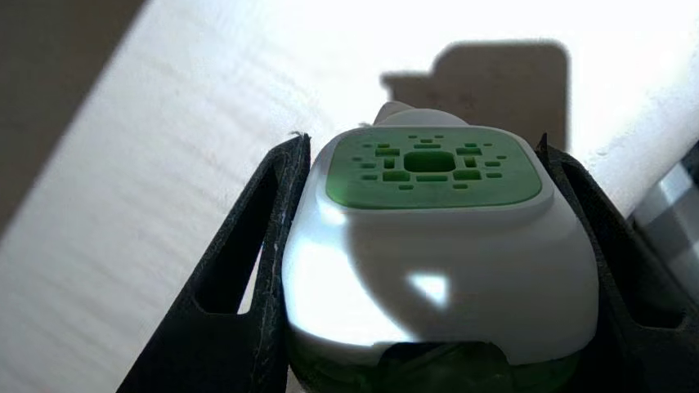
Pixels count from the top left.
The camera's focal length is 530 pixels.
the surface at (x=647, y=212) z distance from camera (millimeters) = 206
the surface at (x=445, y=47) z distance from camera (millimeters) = 198
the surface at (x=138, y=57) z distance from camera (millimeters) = 228
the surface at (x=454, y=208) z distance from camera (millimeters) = 76
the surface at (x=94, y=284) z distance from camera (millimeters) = 252
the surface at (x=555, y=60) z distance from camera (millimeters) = 190
